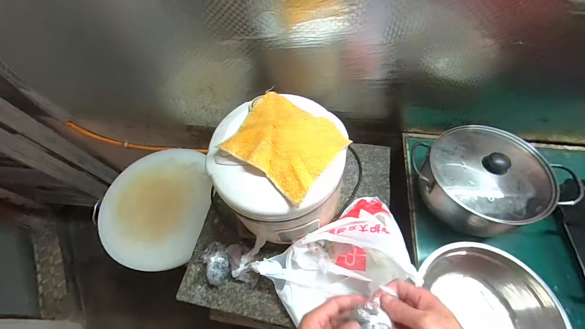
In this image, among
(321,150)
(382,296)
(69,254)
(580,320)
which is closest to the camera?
(382,296)

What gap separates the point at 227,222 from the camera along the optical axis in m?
0.645

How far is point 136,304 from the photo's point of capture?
1243 mm

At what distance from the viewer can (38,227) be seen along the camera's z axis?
142.8cm

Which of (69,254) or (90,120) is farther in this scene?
(69,254)

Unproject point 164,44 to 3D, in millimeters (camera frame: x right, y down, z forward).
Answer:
(-563, -525, 1130)

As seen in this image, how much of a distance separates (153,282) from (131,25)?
1.144 metres

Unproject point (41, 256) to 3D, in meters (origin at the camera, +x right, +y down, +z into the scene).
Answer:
(-1.354, 0.498, 1.386)

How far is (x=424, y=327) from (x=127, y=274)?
143.9cm

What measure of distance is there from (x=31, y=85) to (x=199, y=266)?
2.714ft

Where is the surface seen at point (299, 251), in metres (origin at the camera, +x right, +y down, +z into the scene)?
(0.015, 0.175, 0.518)

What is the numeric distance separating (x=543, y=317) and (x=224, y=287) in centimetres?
59.8

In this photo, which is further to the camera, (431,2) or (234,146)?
(431,2)

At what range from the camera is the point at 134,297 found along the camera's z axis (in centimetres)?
125.0

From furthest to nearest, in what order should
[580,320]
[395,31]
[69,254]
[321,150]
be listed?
[69,254]
[395,31]
[580,320]
[321,150]

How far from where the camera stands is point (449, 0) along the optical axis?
589mm

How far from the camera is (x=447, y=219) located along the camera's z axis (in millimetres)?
549

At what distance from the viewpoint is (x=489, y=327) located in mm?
490

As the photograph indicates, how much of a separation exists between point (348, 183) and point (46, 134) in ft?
3.754

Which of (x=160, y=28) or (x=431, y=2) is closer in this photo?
(x=431, y=2)

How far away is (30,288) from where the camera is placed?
1304 mm

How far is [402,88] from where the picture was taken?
2.480 ft

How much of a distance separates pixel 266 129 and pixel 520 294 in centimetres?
54.5
